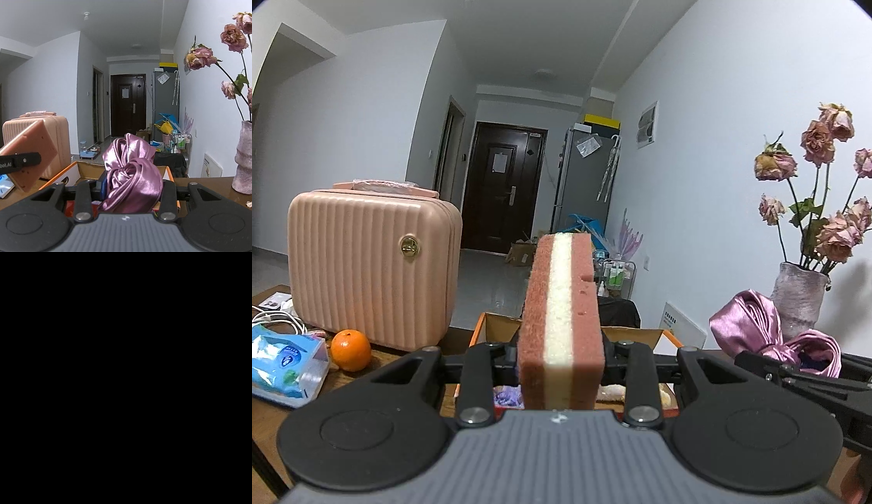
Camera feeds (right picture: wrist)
[request] Report the depth value at the orange-rimmed box at pixel (669, 336). Answer in metres. Use a full sentence.
[reply] As far as I can tell, the orange-rimmed box at pixel (669, 336) is 0.49 metres from the camera.
[request] Report the depth value at the spot at (788, 254). Answer in metres. Use a full sentence.
[reply] As far as I can tell, the spot at (788, 254) is 0.71 metres from the camera.
[request] Report the depth value at the spot at (465, 269). Answer in metres. Use a full sentence.
[reply] As far as I can tell, the spot at (465, 269) is 3.59 metres from the camera.
